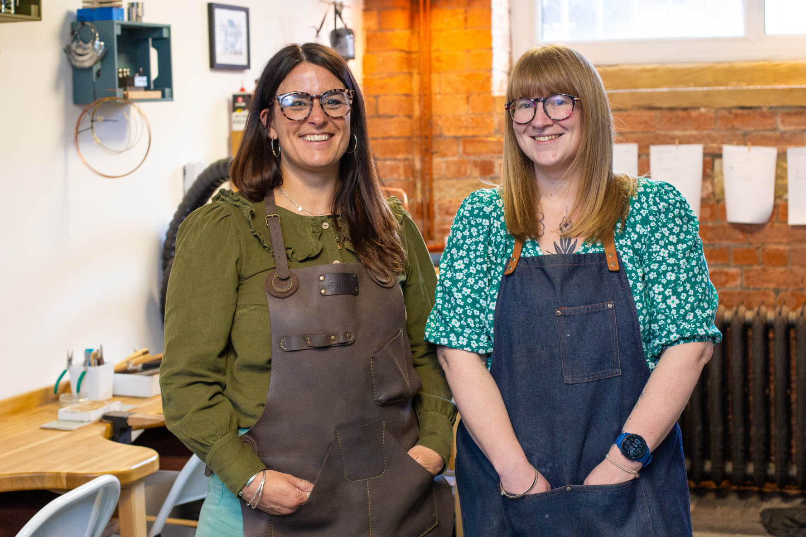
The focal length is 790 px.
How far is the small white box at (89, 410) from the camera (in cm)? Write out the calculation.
Edge pixels: (58, 410), (120, 410)
Actual size parallel to the image plane ≈ 18.3 cm
Apparent size = 120 - 58 = 62 px
Depth = focal length · actual size / apparent size = 790 · 18.3 / 62 = 233.2 cm
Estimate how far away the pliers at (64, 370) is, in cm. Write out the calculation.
Edge pixels: (72, 351), (54, 394)
Actual size parallel to the image plane ≈ 14.6 cm
Apparent size = √((72 - 54)² + (394 - 351)²) = 47 px
Depth = focal length · actual size / apparent size = 790 · 14.6 / 47 = 245.4 cm
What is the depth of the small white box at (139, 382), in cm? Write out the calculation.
Edge pixels: (113, 385), (159, 382)
Actual size parallel to the image plane ≈ 14.9 cm
Apparent size = √((159 - 113)² + (385 - 382)²) = 46 px
Depth = focal length · actual size / apparent size = 790 · 14.9 / 46 = 255.9 cm
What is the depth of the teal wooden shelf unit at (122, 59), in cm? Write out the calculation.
Edge pixels: (72, 67), (172, 67)
Actual size parallel to the image plane ≈ 32.8 cm
Apparent size = 172 - 72 = 100 px
Depth = focal length · actual size / apparent size = 790 · 32.8 / 100 = 259.1 cm
